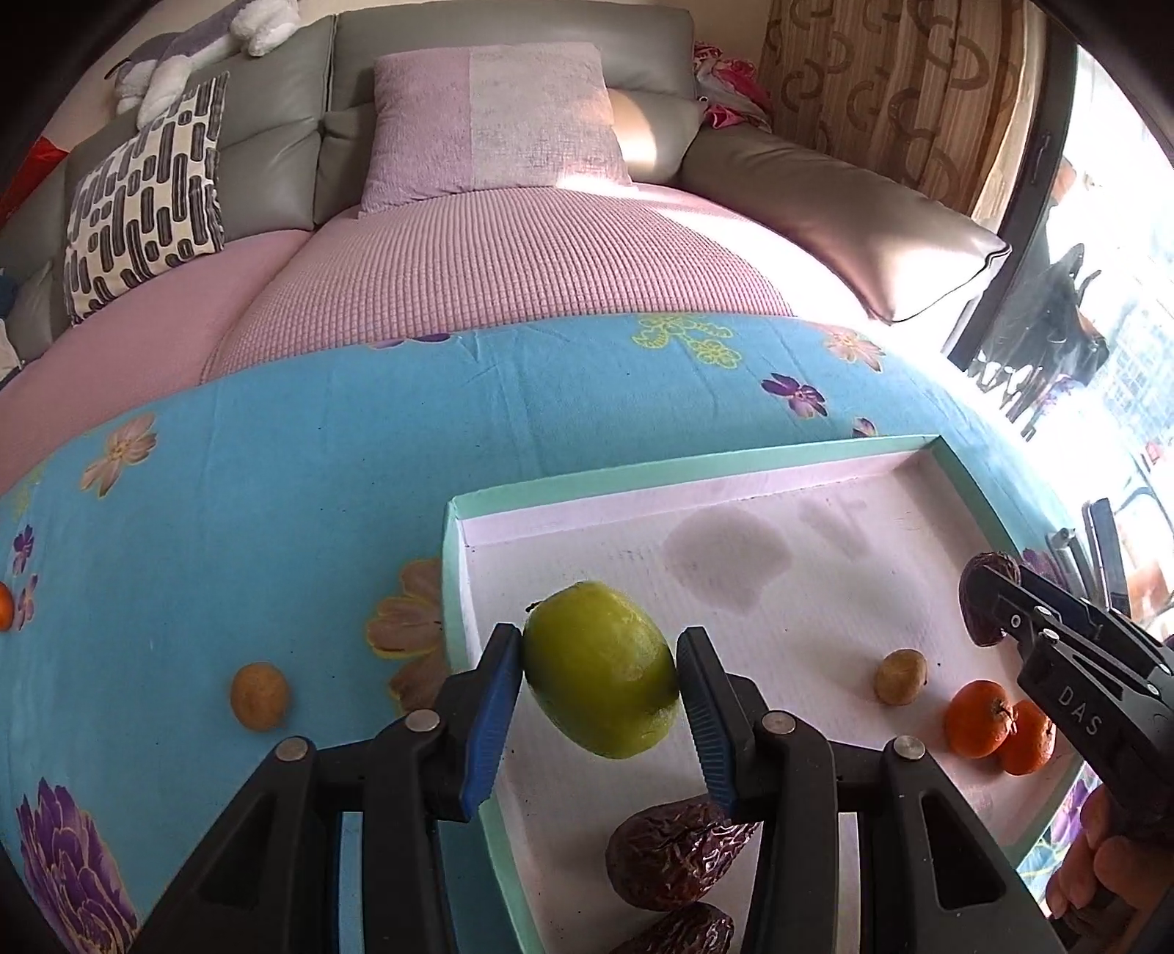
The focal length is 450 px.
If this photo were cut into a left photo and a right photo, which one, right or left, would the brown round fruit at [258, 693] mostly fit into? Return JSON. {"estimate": "left"}
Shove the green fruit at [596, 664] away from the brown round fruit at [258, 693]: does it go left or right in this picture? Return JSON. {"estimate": "right"}
